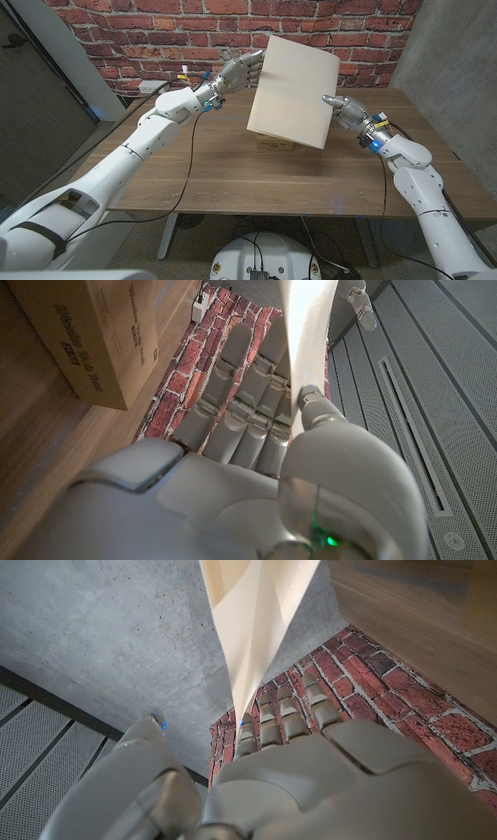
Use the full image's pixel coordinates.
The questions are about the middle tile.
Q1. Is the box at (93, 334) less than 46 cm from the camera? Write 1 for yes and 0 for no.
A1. 1

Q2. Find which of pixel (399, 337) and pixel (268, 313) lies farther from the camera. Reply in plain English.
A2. From the camera's viewpoint, the farther of pixel (399, 337) and pixel (268, 313) is pixel (399, 337).

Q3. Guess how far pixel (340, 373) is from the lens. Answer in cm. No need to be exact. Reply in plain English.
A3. From where the picture was taken, pixel (340, 373) is about 184 cm away.

